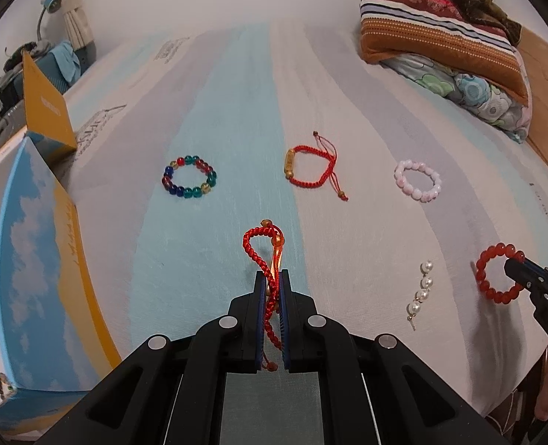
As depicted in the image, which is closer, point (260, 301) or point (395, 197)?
point (260, 301)

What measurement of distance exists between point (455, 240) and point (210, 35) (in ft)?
3.399

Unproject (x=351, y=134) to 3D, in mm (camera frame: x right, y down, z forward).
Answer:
(110, -124, 293)

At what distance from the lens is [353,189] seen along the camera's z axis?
0.228 m

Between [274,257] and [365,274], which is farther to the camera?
[365,274]

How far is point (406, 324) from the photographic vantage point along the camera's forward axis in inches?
5.98

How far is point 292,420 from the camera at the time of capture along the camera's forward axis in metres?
0.113

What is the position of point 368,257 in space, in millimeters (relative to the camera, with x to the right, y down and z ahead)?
(82, 31, 184)

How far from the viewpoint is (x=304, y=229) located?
0.197 m

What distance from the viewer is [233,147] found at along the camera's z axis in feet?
0.869

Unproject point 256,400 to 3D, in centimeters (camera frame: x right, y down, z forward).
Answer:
(-1.2, 12.2, 12.1)

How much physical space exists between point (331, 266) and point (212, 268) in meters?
0.097

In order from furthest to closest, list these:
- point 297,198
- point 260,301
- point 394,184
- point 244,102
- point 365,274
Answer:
point 244,102 > point 394,184 > point 297,198 > point 365,274 > point 260,301

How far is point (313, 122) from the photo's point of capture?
309 mm

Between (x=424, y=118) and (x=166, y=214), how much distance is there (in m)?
0.515

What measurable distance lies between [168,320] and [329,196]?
0.182 m

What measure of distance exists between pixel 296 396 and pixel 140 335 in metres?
0.125

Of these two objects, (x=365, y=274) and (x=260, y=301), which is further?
(x=365, y=274)

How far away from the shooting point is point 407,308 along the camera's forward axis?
15.9cm

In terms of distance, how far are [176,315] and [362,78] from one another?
0.635 m

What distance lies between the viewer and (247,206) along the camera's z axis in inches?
8.30

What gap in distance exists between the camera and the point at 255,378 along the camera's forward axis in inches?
5.14

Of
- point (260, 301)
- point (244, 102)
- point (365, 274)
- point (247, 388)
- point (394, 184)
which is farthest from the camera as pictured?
point (244, 102)
